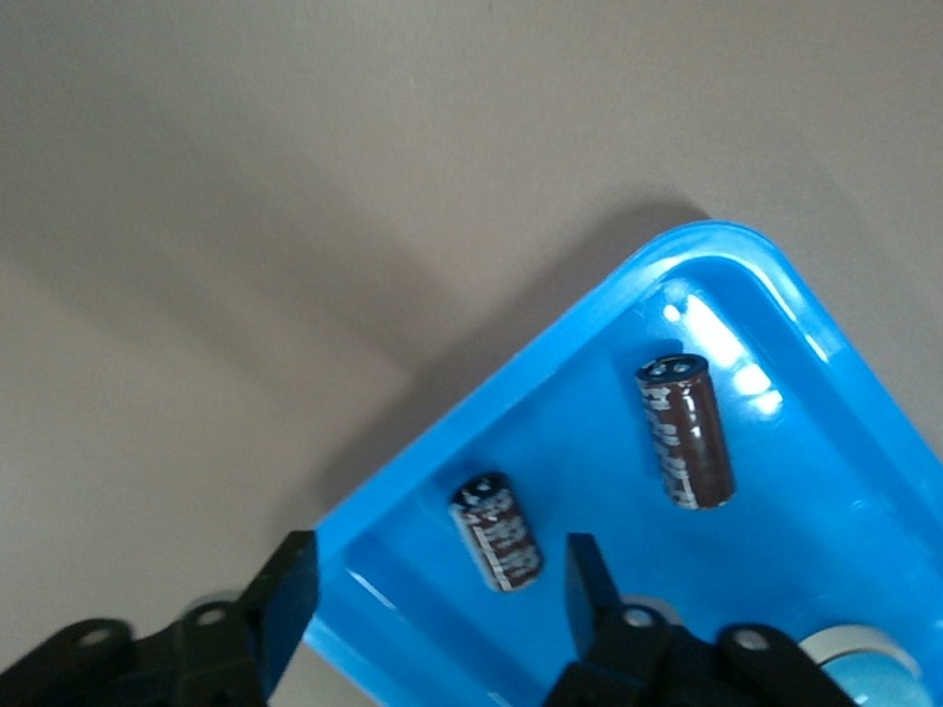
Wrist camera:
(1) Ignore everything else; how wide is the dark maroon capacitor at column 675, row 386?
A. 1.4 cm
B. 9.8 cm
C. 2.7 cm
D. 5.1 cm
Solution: C. 2.7 cm
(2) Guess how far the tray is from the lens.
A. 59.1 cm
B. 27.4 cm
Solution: B. 27.4 cm
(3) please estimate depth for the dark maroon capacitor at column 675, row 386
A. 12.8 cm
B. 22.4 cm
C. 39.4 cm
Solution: B. 22.4 cm
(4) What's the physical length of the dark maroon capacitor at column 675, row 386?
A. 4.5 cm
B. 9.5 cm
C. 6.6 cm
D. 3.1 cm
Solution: C. 6.6 cm
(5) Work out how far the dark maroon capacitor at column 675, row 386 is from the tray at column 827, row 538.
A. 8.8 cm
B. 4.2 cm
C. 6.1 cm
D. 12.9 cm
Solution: D. 12.9 cm
